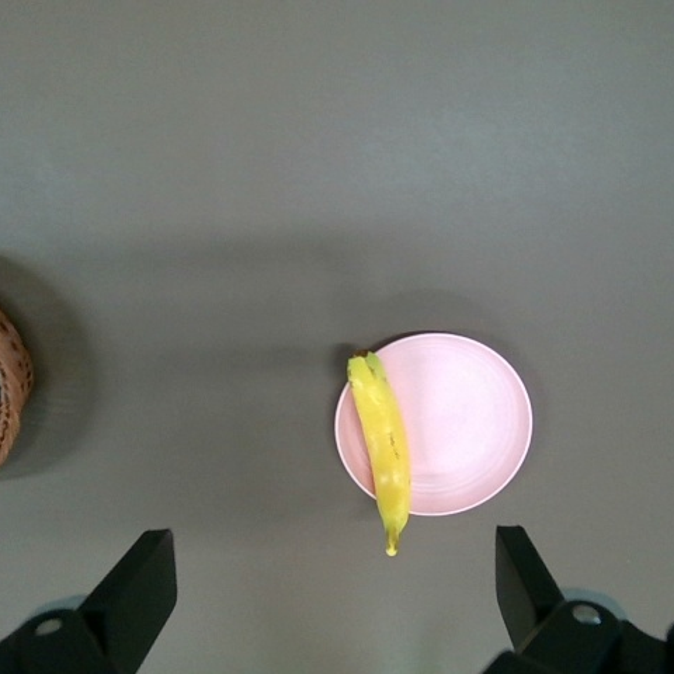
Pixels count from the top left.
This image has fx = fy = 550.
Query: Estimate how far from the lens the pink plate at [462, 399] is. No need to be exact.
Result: 22 inches
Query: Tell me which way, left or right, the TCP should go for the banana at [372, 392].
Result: Right
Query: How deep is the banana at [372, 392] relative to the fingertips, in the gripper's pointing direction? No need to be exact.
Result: 13 inches
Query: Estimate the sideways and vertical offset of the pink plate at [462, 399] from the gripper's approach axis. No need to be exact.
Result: Right 4 inches / down 2 inches
